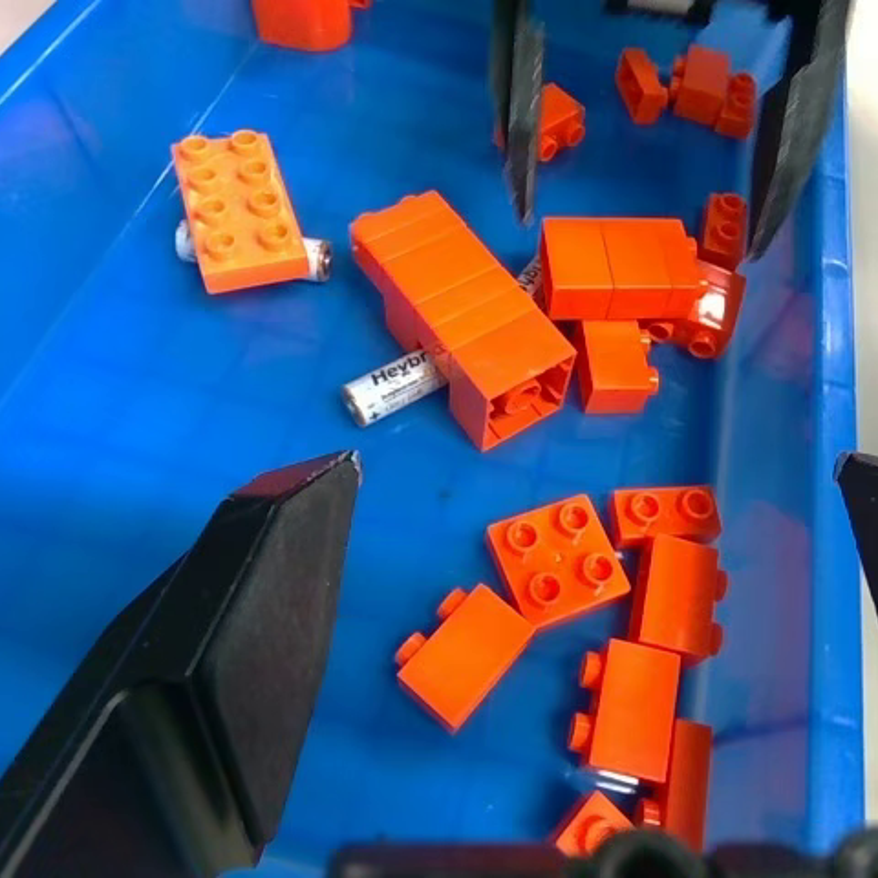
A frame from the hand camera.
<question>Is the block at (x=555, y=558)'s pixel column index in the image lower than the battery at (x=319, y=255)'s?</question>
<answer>No</answer>
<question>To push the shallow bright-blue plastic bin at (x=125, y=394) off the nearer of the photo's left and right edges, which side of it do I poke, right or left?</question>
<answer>Right</answer>
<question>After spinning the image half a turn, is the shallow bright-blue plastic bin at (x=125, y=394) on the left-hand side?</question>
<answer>No</answer>
